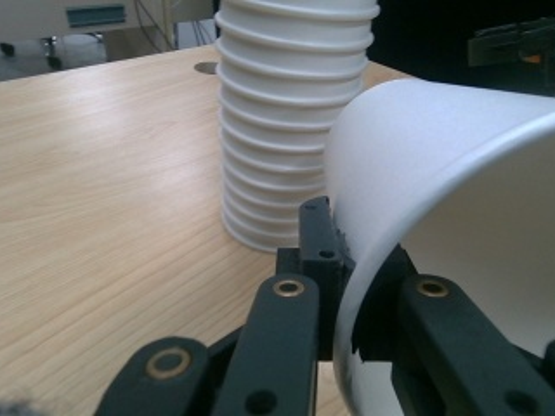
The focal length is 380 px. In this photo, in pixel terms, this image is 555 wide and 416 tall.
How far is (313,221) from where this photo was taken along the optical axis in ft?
0.317

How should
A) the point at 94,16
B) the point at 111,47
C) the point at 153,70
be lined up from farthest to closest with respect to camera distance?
the point at 111,47 → the point at 94,16 → the point at 153,70

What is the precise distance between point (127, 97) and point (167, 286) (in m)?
0.282

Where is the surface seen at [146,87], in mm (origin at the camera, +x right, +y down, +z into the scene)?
(-157, -145, 462)

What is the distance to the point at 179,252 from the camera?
0.260 metres

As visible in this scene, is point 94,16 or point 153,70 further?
point 94,16

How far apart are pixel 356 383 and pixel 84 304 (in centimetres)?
19.0

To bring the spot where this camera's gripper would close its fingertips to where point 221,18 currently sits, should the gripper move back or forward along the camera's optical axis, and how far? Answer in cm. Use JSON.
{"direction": "forward", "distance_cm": 8.3}

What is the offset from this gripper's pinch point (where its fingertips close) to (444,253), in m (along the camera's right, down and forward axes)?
(0.054, 0.017, 0.041)

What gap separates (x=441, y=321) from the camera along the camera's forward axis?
0.203 feet

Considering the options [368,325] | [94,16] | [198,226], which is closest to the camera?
[368,325]

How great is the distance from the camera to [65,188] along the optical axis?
0.302m

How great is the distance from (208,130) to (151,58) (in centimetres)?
22.3

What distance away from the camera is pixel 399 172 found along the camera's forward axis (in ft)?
0.256

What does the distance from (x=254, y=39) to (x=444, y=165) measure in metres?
0.143

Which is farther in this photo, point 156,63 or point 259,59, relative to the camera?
point 156,63

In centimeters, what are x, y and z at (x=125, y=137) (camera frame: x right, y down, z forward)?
(-14.5, -6.7, 36.8)

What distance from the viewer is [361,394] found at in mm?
86

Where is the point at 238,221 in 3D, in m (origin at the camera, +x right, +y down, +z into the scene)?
(-0.026, 0.009, 0.261)

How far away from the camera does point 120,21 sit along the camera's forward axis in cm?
149.8

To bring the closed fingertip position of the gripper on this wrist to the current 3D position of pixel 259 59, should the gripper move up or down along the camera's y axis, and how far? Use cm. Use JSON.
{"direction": "up", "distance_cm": 7.6}

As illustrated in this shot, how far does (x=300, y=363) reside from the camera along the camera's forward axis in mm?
54

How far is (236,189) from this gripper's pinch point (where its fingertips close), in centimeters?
14.3

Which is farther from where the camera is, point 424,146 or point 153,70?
point 153,70

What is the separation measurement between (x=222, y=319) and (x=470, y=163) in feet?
0.612

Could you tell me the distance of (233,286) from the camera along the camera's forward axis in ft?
0.790

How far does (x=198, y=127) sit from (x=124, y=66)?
19.2 cm
